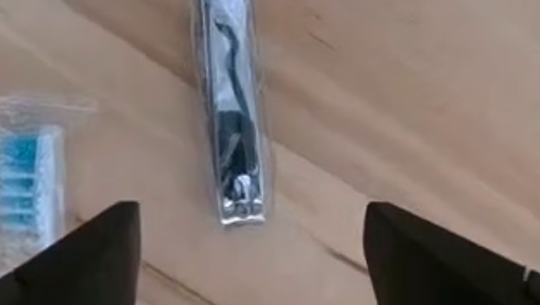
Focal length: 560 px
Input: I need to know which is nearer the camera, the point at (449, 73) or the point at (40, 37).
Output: The point at (40, 37), I think.
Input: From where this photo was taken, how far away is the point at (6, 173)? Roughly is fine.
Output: Somewhere near 0.15 m.
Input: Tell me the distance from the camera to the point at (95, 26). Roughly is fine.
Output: It's roughly 0.15 m from the lens.
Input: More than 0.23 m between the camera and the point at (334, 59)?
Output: nope
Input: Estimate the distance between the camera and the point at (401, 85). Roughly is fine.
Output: Roughly 0.18 m.
